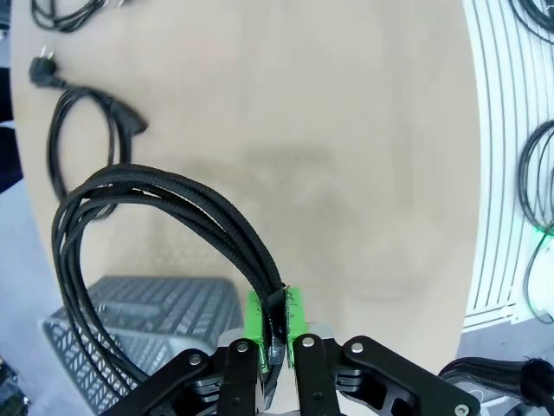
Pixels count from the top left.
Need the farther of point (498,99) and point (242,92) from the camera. Point (498,99).
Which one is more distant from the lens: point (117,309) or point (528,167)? Point (528,167).
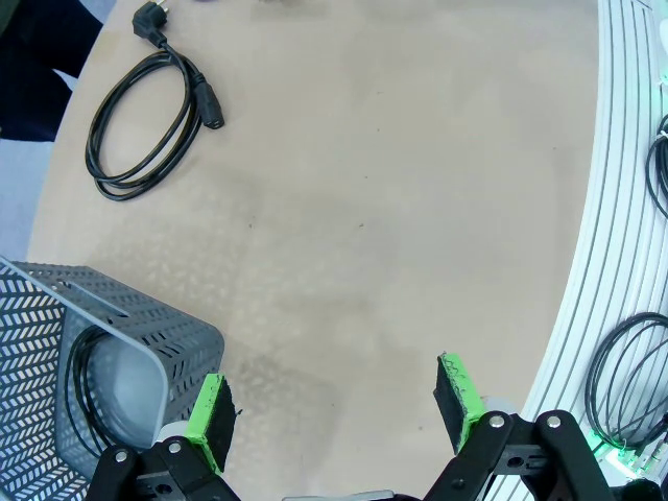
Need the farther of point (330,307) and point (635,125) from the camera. Point (635,125).
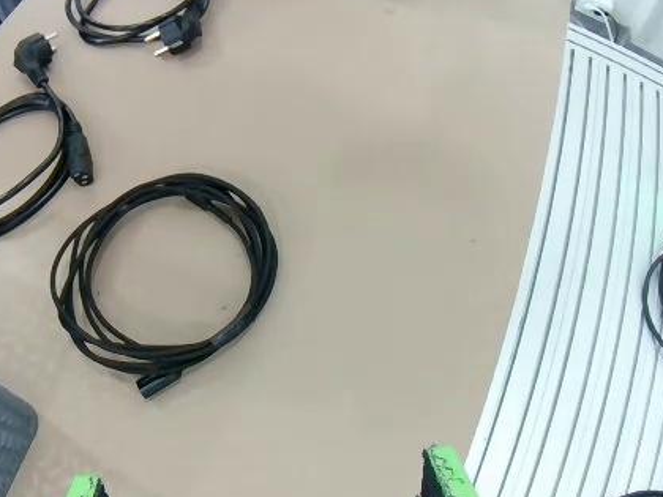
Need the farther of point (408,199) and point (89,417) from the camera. Point (408,199).
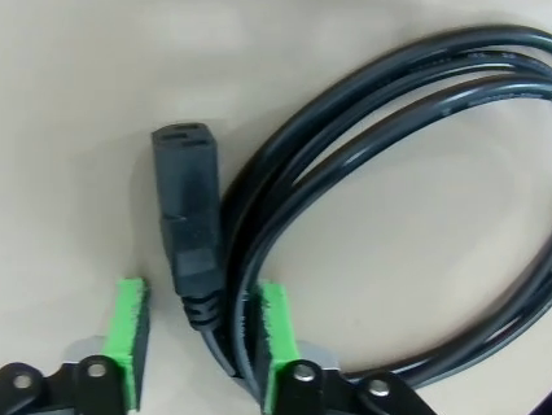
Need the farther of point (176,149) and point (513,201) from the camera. Point (513,201).
